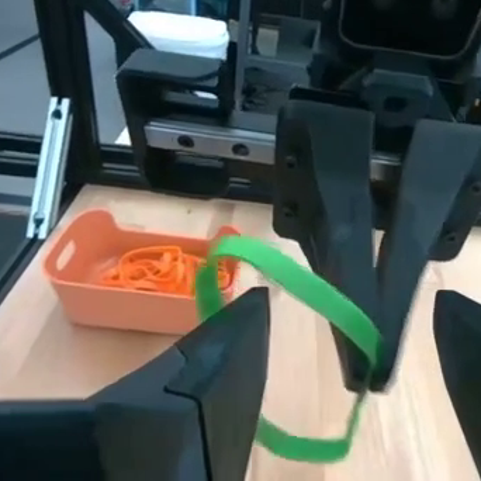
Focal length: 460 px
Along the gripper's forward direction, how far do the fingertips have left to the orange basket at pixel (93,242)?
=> Around 29.1 centimetres to go.
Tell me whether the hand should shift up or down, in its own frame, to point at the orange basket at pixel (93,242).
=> Move down.
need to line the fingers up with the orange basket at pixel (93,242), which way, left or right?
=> I'm going with left.
